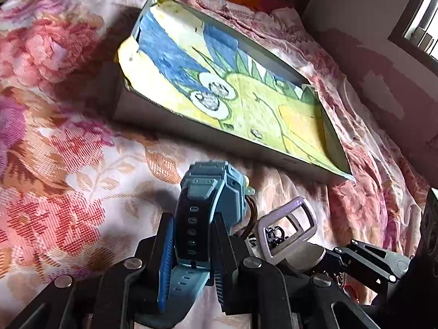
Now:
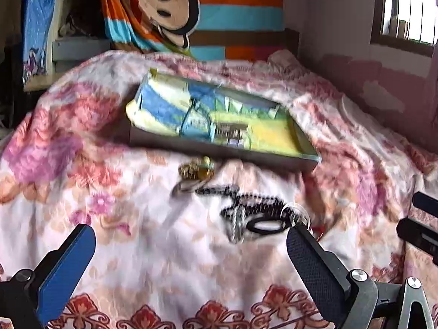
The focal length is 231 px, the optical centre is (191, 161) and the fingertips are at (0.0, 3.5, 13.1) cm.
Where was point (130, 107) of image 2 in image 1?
[125, 48]
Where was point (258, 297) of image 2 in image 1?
out of view
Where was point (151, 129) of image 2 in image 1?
[155, 94]
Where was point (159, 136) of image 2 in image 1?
[169, 113]
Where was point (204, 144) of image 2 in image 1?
[233, 137]
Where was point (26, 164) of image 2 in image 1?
out of view
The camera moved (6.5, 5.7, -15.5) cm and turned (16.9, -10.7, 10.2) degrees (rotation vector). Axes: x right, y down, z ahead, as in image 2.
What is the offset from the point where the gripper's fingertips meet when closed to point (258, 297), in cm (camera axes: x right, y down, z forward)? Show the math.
Match in image 1: out of view, so can't triangulate
Estimated depth ≈ 14.5 cm
Right of the camera ≈ 5.0 cm
Down from the camera ≈ 10.1 cm
Offset = (right, down, depth) - fingertips = (5.0, 10.1, 14.5) - (0.0, 3.5, 13.1) = (5.0, 6.6, 1.4) cm
Would the fingertips close on that exact spot? no
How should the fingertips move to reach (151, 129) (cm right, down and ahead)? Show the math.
Match in image 1: (155, 94)
Lens distortion: small
Corrected for the turn = (155, 94) rotated by (-16.9, 10.7, -10.2) degrees = (194, 167)
Parallax in x = 194 - 151 = 43 px
Pixels from centre = 194 - 191 = 3 px
Depth = (focal length · move right - pixels from centre · move ahead) / parallax = (231 · 6.5 - 3 · (-15.5)) / 43 = (1501.5 - (-46.5)) / 43 = 1548 / 43 = 36.0 cm
Right of the camera = (x - centre x) · depth / focal length = (151 - 191) · 36.0 / 231 = -6.2 cm
Down from the camera = (y - centre y) · depth / focal length = (129 - 161) · 36.0 / 231 = -5.0 cm
Offset = (right, down, depth) - fingertips = (-6.2, -5.0, 36.0) - (0.0, 3.5, 13.1) = (-6.2, -8.5, 22.9) cm
Would the fingertips close on that exact spot? no
